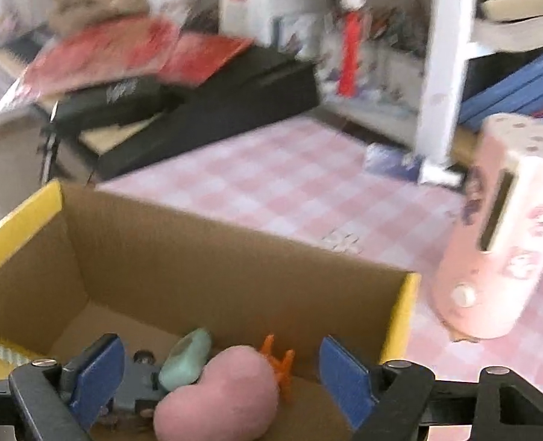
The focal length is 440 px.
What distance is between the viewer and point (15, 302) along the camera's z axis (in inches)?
10.21

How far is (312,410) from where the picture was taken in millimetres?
279

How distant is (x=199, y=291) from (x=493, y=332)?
23.7 centimetres

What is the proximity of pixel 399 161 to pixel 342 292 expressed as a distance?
1.024 feet

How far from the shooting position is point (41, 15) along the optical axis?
6.833ft

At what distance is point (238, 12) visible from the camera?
2.655 ft

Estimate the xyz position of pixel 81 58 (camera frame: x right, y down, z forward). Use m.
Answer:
(-0.357, -0.316, 0.770)

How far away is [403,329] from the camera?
196 mm

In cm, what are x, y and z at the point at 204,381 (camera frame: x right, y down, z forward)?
(-3.6, 9.1, 24.1)

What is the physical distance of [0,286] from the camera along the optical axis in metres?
0.242

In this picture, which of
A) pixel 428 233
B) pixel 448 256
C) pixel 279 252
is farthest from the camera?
pixel 428 233

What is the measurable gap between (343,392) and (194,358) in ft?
0.547

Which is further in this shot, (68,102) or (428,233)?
(68,102)

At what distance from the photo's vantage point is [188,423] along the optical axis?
0.726 ft

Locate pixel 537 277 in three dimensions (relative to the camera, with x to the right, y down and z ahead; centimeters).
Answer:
(20.4, 4.1, 29.9)

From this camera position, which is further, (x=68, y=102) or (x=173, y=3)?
(x=173, y=3)

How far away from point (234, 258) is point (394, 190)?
29.8 cm

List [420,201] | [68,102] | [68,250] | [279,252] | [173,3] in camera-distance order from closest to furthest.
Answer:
[279,252] → [68,250] → [420,201] → [68,102] → [173,3]

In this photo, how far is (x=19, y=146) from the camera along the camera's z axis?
6.991 feet

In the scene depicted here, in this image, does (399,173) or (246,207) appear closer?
(246,207)

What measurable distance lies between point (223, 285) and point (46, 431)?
0.213m

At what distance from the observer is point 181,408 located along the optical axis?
0.744ft

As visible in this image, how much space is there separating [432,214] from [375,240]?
3.42 inches
